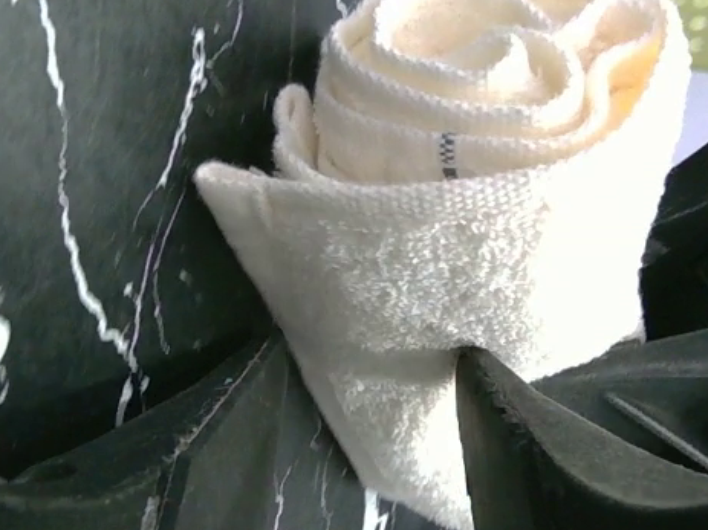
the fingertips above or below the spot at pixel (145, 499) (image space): Above
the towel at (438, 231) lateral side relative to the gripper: Right
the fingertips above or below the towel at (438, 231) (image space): Below
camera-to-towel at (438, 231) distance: 11.4 cm
